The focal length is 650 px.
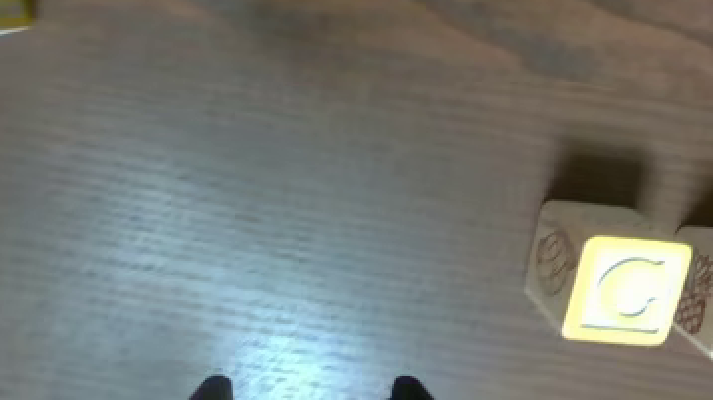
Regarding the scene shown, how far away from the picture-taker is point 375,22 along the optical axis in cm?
17.9

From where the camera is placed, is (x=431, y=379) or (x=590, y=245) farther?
(x=431, y=379)

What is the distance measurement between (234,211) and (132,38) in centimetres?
5.7

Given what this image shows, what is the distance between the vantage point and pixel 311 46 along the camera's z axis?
0.18 m

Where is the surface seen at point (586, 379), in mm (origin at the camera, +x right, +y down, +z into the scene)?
(76, 59, 222)

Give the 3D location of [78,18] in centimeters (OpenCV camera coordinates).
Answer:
(-7.6, -4.9, 17.0)

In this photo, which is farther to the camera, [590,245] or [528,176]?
[528,176]

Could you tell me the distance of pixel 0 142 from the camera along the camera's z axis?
177 mm

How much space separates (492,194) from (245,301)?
8.2cm

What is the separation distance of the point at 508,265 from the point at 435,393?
0.05 metres

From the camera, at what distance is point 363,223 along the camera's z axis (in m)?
0.20

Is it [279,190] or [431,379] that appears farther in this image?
[431,379]

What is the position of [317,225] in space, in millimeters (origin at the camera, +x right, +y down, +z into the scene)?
(-12, 8, 195)

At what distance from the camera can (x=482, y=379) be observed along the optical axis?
0.713 ft

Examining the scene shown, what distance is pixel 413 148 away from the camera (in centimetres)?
19.1

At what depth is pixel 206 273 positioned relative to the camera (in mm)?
196

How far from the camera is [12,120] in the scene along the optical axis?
6.90 inches

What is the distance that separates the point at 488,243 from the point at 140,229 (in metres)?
0.11

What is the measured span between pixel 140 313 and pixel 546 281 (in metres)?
0.12

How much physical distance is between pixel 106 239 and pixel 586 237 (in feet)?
0.44

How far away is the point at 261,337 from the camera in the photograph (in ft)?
0.67
